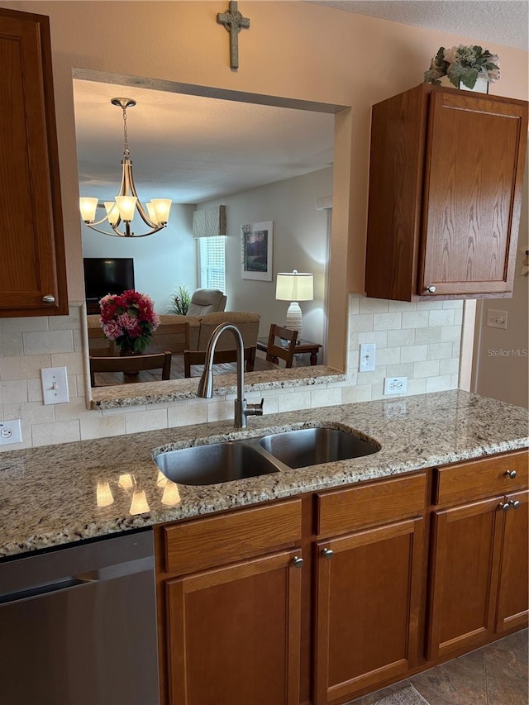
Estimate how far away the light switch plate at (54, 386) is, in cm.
171.3
